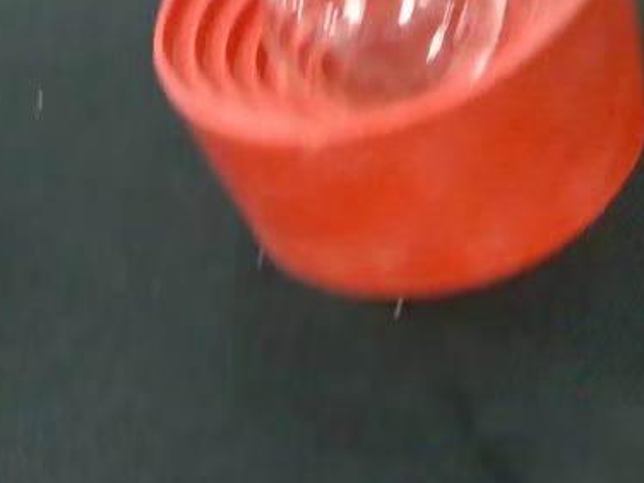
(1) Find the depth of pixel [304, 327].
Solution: 9 in
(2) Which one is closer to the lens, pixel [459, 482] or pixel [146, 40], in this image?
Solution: pixel [459, 482]
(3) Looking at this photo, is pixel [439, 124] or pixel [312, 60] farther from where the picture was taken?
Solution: pixel [312, 60]
